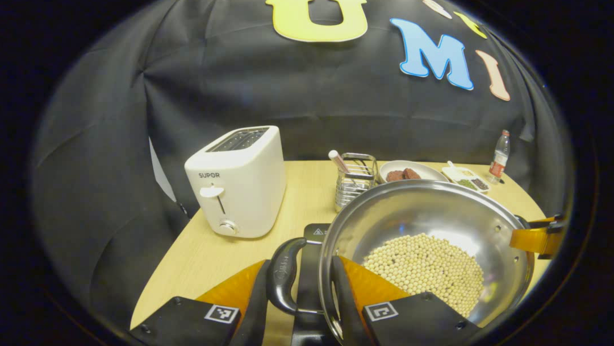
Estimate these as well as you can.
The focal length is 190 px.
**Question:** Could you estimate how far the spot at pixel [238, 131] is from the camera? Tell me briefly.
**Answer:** The distance from the camera to the spot at pixel [238, 131] is 37.2 centimetres.

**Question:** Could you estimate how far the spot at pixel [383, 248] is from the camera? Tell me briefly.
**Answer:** The distance from the camera to the spot at pixel [383, 248] is 20.1 centimetres.

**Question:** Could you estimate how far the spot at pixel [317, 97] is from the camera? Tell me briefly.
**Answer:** The distance from the camera to the spot at pixel [317, 97] is 50.2 centimetres.

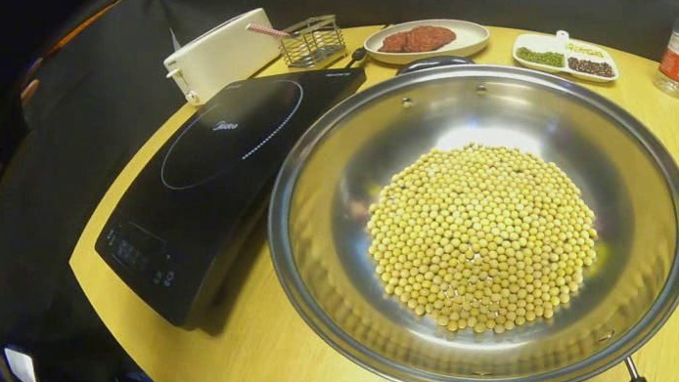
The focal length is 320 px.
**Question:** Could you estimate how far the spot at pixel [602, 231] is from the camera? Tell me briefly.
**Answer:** The distance from the camera to the spot at pixel [602, 231] is 14.7 centimetres.

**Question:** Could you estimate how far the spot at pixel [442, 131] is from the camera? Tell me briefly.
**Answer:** The distance from the camera to the spot at pixel [442, 131] is 23.1 centimetres.

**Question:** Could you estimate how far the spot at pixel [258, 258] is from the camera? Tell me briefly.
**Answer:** The distance from the camera to the spot at pixel [258, 258] is 28.0 centimetres.

